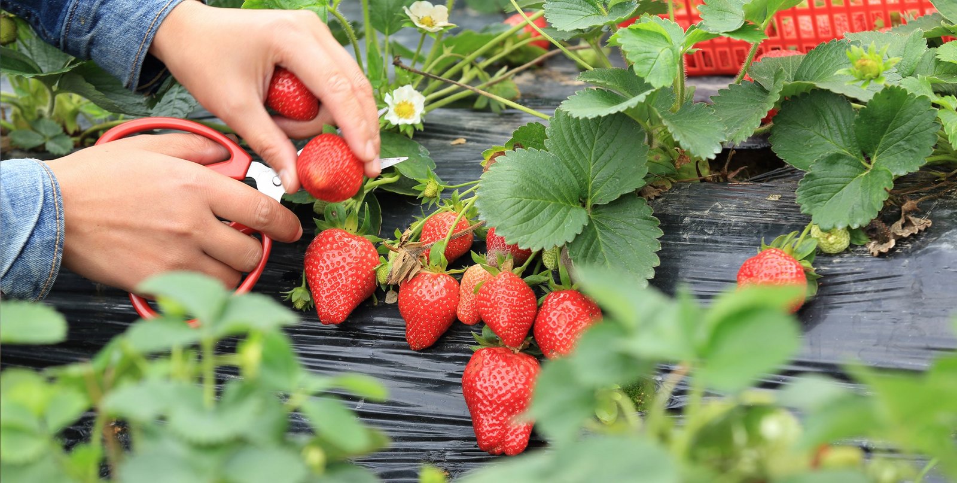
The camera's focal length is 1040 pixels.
Q: What is the depth value of the small red strawberry at <500, 398>? I need it in centimeters.
A: 44 centimeters
Q: What is the depth value of the point at <165, 12>? I need it in centimeters.
A: 51 centimeters
Q: What is the depth value of the point at <939, 209>? I need it in centimeters.
A: 45 centimeters
Q: What is the depth value of the point at <723, 196>? I need it in centimeters.
A: 49 centimeters
Q: What is the depth value of the point at <779, 196>? I need it in centimeters.
A: 48 centimeters
Q: What's the straight distance from the small red strawberry at <500, 398> over to the point at <939, 209>? I need it in centimeters.
A: 21 centimeters
Q: Please estimate how far the point at <723, 196> lies from the point at <165, 12>. I need it in centimeters.
A: 28 centimeters
